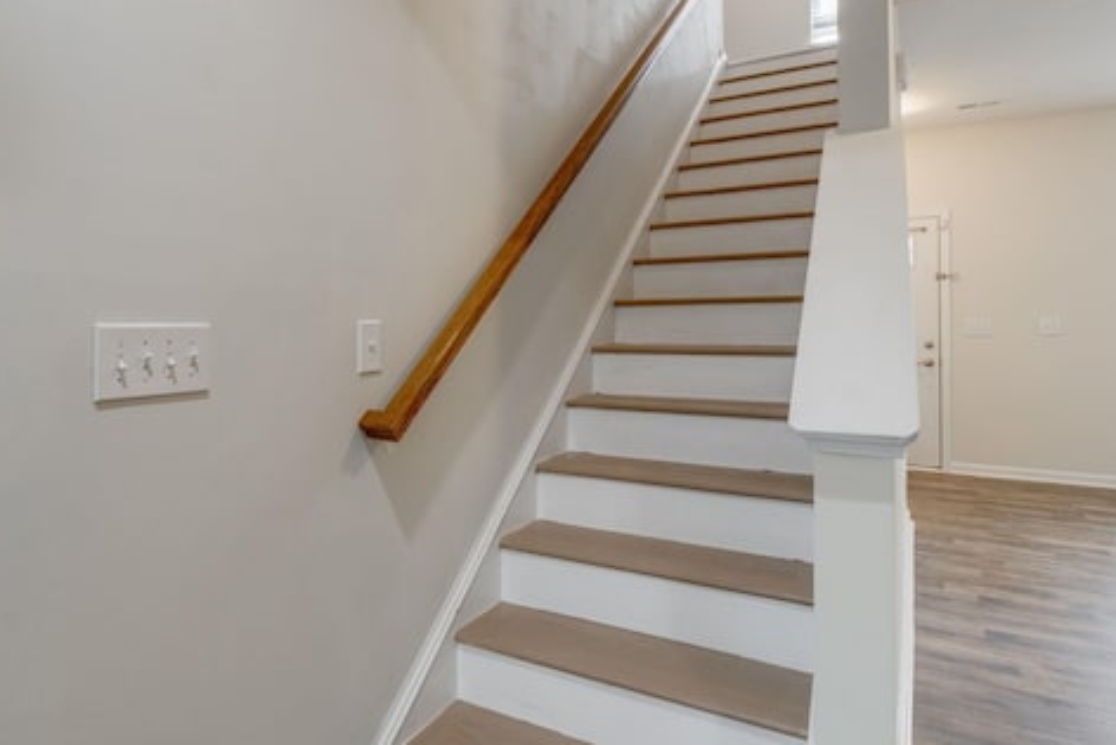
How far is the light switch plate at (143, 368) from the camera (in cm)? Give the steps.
Edges: (92, 363), (208, 363)
True span ≈ 18.5 cm
Span in pixels = 208 - 92 = 116 px
Focal length ≈ 700 px
Distance = focal length * true span / span in pixels = 700 * 18.5 / 116 = 111.6 cm
